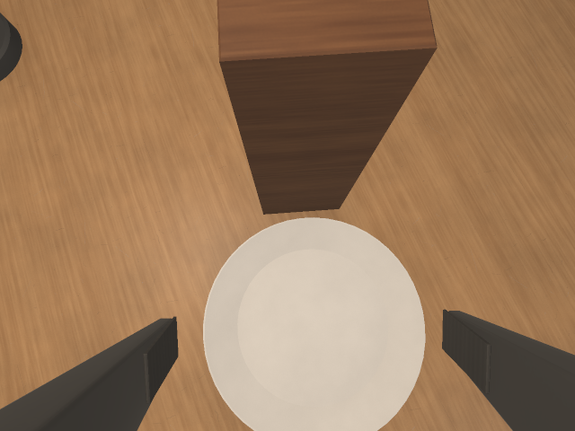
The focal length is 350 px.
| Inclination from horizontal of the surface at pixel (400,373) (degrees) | 30 deg |
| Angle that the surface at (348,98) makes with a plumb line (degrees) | 0 deg |
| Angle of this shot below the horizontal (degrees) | 77 deg |
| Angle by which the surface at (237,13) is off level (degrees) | 0 deg |
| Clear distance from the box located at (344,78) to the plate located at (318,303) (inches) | 0.4 inches |
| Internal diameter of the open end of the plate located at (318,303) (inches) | 7.3 inches |
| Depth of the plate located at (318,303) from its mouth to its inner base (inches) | 0.6 inches |
